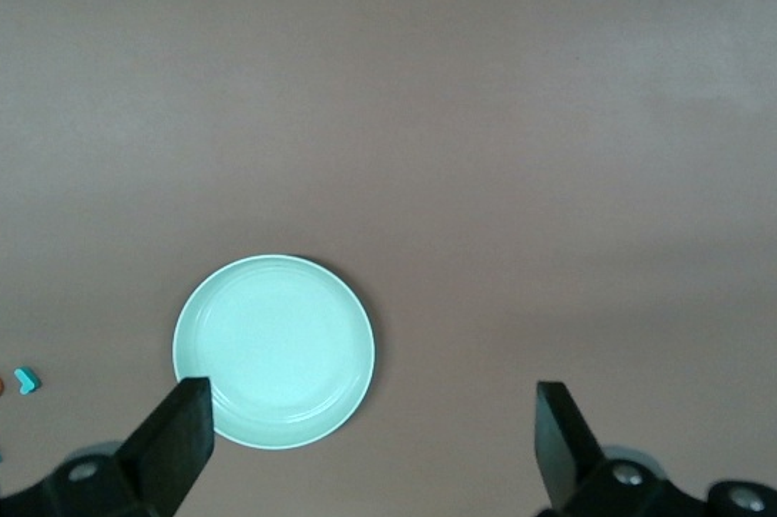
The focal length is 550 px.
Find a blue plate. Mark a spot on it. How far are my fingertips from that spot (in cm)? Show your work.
Where the fingertips would meet: pixel (379, 393), depth ≈ 16.4 cm
Blue plate: pixel (277, 332), depth ≈ 56.5 cm
Forward = object depth − fingertip depth = 56.5 − 16.4 = 40.1 cm
Right of the fingertips ≈ -13.1 cm
Down from the fingertips ≈ 8.4 cm
Distance = √(forward² + right² + down²) = √(40.1² + (-13.1)² + 8.4²) = 43.0 cm
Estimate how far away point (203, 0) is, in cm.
54.5
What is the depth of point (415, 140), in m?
0.561
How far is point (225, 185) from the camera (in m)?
0.557
